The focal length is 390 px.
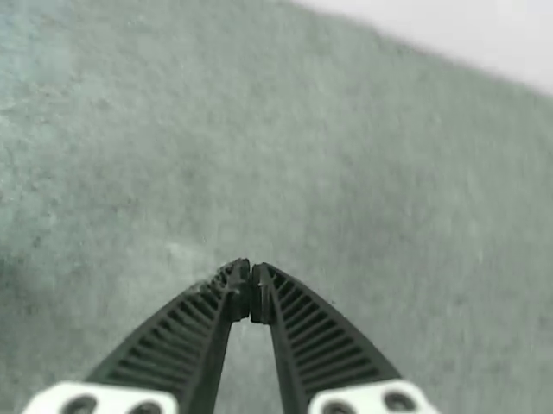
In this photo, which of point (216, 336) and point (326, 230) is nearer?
point (216, 336)

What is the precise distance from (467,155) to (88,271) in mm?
355

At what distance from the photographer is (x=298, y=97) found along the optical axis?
362mm

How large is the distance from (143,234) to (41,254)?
6.9 cm

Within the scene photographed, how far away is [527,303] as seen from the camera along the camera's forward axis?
0.362 metres

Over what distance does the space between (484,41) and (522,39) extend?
0.035m

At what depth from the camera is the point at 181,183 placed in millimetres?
314

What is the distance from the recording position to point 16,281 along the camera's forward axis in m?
0.270

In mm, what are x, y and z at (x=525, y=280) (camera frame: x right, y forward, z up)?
(227, 368, -69)

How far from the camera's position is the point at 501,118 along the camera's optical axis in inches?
16.38

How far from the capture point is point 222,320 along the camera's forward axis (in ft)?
0.345

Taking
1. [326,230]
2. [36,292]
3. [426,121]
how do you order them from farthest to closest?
[426,121] > [326,230] > [36,292]

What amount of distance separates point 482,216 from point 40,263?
1.238ft

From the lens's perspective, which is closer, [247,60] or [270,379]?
[270,379]

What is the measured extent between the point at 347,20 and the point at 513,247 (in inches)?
10.96

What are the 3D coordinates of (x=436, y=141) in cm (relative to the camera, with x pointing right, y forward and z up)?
(15.0, 38.7, 6.5)

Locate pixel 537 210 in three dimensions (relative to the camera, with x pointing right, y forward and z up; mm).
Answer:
(253, 393, -2)

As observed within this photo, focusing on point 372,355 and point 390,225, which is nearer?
point 372,355

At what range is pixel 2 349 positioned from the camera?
10.15 inches

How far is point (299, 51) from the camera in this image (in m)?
0.376

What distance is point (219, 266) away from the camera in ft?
1.000

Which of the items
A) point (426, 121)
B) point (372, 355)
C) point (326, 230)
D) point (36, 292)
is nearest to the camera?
point (372, 355)

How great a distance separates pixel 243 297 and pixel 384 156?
28.3 cm
